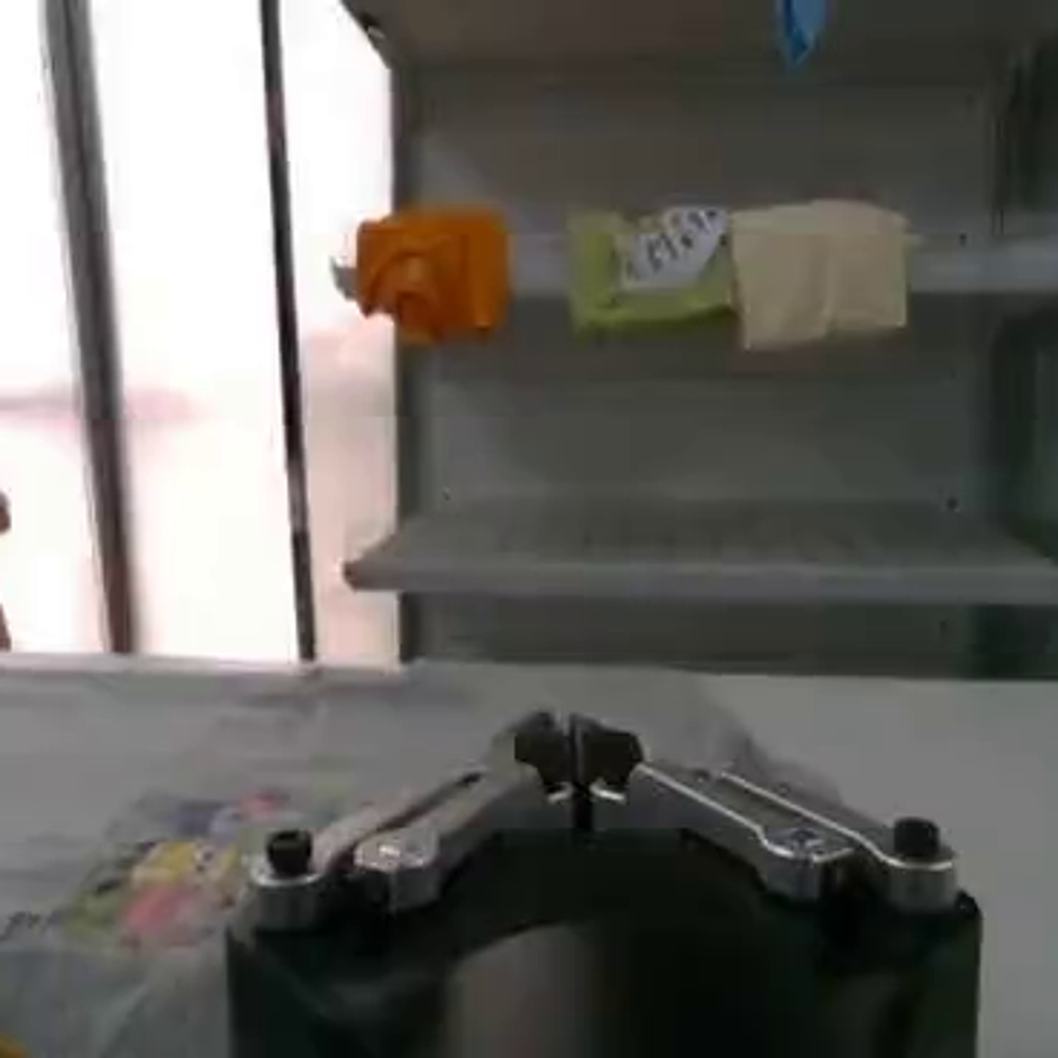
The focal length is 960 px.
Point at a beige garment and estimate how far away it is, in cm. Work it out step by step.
Position in the image: (820, 251)
Edges: (738, 281), (906, 262)
Apparent span = √((906 - 738)² + (281 - 262)²) = 169 px
Actual span ≈ 18.9 cm
Distance from the camera = focal length · actual span / apparent span = 960 · 18.9 / 169 = 107.4 cm
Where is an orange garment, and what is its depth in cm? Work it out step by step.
Position in the image: (432, 251)
Edges: (360, 277), (507, 277)
Apparent span = 507 - 360 = 147 px
Actual span ≈ 17.7 cm
Distance from the camera = focal length · actual span / apparent span = 960 · 17.7 / 147 = 115.6 cm
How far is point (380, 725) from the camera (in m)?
0.546
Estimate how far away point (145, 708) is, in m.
0.576
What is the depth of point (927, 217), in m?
1.414
